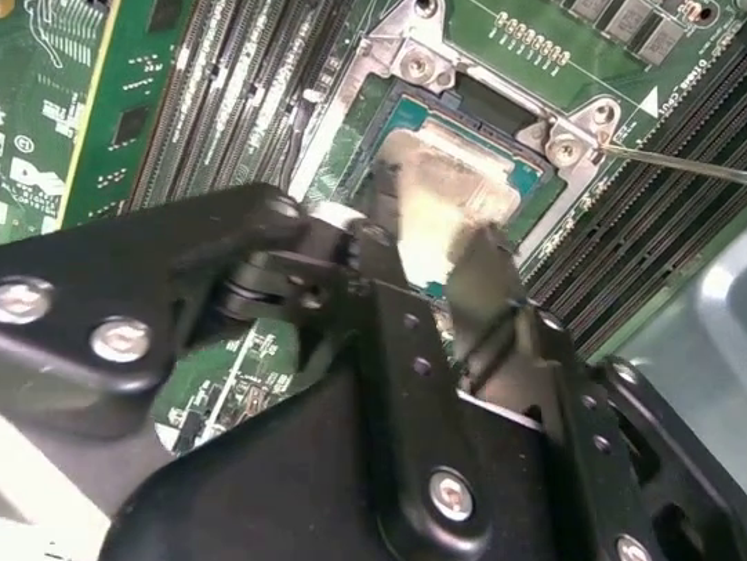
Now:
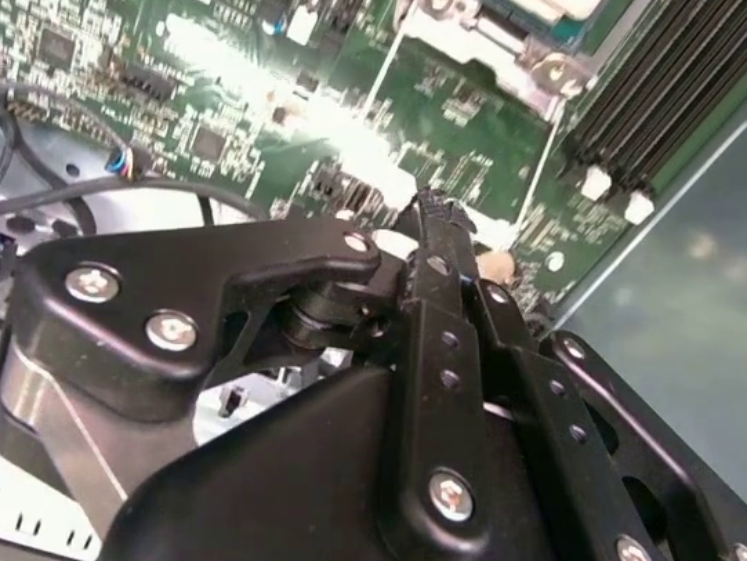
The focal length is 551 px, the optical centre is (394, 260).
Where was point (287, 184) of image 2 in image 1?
[183, 396]
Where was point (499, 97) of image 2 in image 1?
hidden
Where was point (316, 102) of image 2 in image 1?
hidden
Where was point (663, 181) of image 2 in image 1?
hidden
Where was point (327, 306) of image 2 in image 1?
moved
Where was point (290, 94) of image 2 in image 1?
hidden
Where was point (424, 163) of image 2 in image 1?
hidden
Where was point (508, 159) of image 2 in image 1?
hidden
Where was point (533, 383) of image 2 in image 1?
on the gripper
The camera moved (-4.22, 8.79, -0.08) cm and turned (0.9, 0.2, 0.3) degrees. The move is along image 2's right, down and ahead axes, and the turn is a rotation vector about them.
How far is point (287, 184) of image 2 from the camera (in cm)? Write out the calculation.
In image 1: (183, 396)
Lens distortion: small
Without the rotation = (183, 396) rotated by (-0.9, -0.2, -0.3) degrees = (181, 407)
Disparity in y = 407 - 184 = 223 px
Pixels from centre = 407 - 260 = 147 px
Depth = (focal length * move down - pixels from centre * move ahead) / disparity = (551 * 8.79 - 147 * (-0.08)) / 223 = (4843.29 - (-11.76)) / 223 = 4855.05 / 223 = 21.8 cm
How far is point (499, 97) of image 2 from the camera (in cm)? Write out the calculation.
In image 1: hidden, so can't triangulate
Depth ~ 19.6 cm
